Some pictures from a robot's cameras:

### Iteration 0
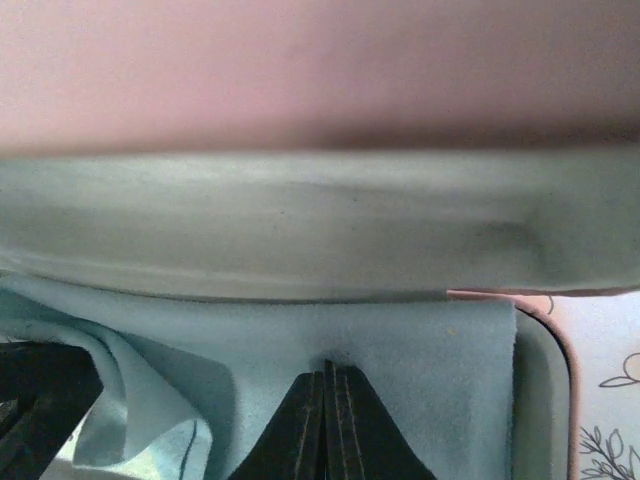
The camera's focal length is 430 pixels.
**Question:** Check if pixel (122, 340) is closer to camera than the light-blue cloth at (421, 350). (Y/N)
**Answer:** N.

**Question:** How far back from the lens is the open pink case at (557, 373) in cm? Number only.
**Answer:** 8.7

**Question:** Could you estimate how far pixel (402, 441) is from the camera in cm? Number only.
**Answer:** 6.2

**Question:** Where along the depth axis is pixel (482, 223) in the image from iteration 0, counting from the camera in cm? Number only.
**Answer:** 8.6

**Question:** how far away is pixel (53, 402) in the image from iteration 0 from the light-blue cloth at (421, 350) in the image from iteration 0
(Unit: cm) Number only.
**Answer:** 8.9


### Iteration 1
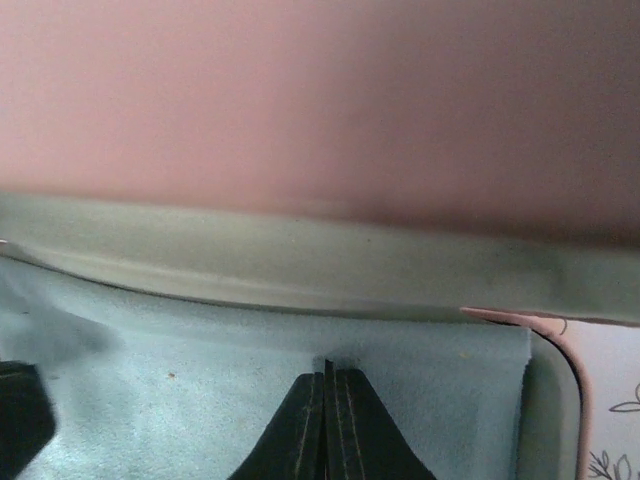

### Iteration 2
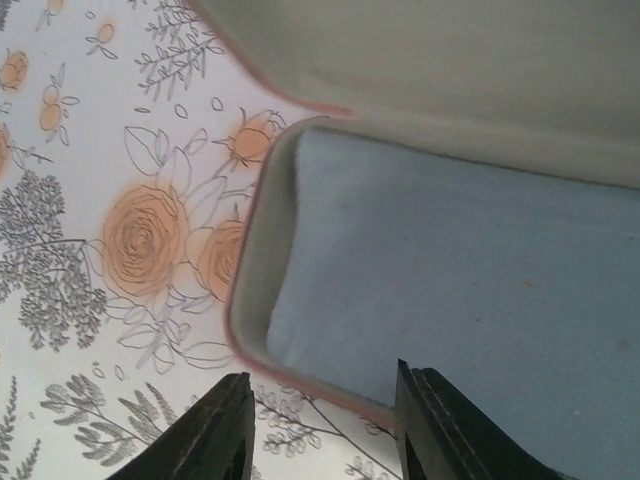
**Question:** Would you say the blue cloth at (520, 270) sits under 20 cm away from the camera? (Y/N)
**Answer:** Y.

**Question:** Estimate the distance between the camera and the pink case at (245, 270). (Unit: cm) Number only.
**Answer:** 13.2

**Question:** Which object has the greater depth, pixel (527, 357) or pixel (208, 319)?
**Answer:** pixel (208, 319)

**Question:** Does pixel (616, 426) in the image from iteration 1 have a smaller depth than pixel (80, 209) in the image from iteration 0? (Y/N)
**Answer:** Y.

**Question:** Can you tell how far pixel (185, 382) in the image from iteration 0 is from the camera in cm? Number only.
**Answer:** 11.2

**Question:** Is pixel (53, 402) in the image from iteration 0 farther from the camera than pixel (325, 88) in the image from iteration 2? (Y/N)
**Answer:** N.

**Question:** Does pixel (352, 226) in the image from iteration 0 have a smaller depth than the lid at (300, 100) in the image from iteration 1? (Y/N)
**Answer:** Y.

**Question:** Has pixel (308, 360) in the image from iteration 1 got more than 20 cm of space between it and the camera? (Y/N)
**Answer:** N.

